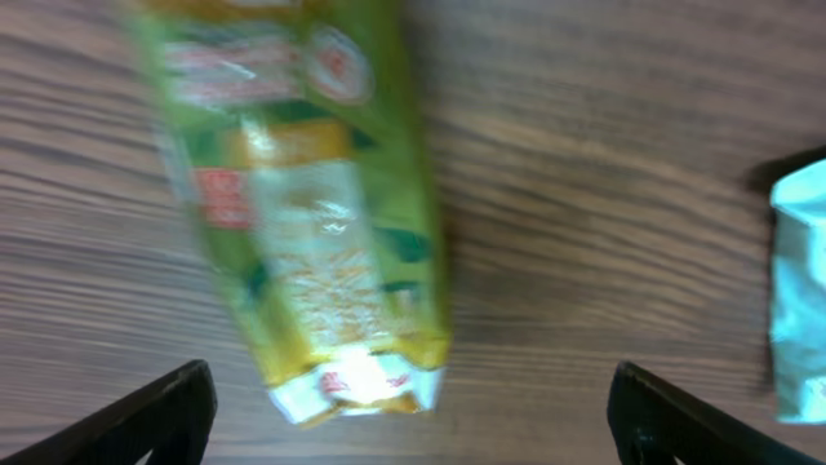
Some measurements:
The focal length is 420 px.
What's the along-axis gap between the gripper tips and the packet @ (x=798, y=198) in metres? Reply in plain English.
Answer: It's 0.064 meters.
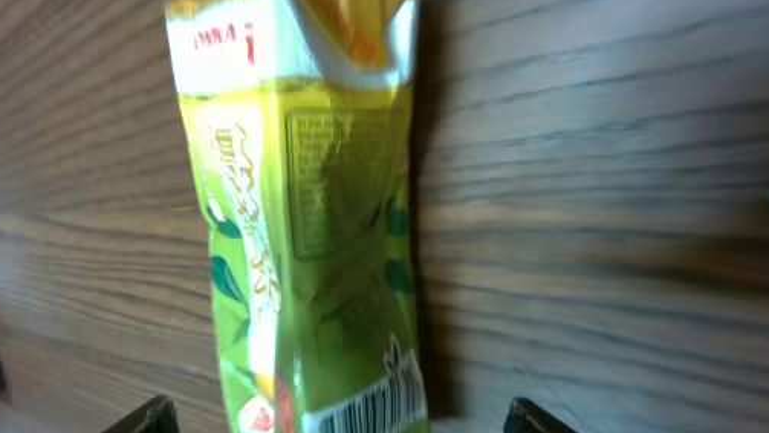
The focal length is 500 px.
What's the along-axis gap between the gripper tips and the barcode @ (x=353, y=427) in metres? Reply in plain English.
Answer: It's 0.017 meters.
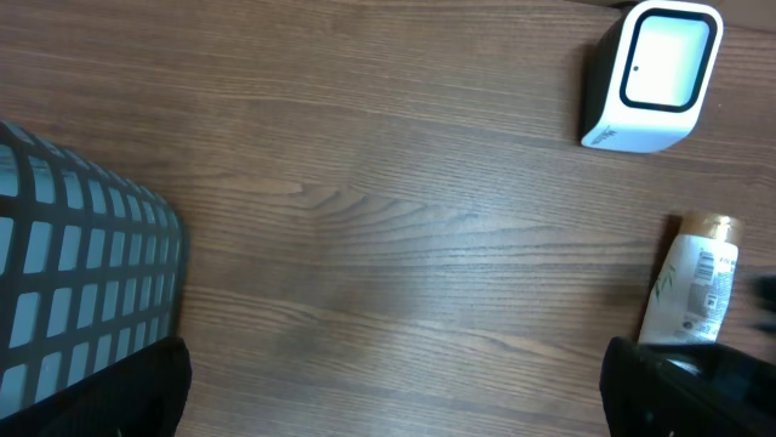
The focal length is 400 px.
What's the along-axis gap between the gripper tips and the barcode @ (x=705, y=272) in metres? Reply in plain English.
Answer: It's 0.241 meters.
